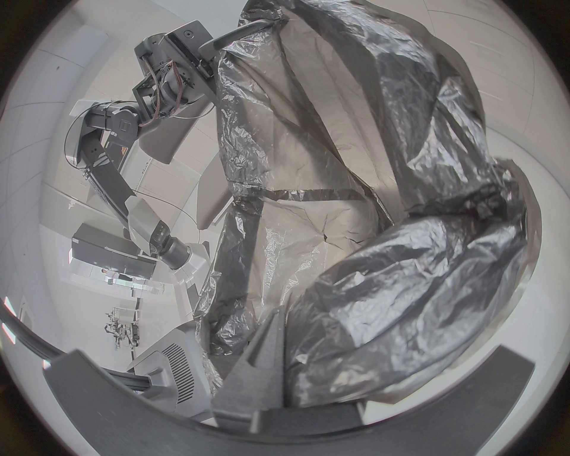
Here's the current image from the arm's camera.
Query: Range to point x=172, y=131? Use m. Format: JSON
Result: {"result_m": 0.486}
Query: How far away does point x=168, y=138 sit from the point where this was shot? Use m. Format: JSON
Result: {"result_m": 0.494}
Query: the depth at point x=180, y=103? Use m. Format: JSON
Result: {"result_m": 0.132}
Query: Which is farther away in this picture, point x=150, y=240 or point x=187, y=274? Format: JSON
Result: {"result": "point x=187, y=274"}
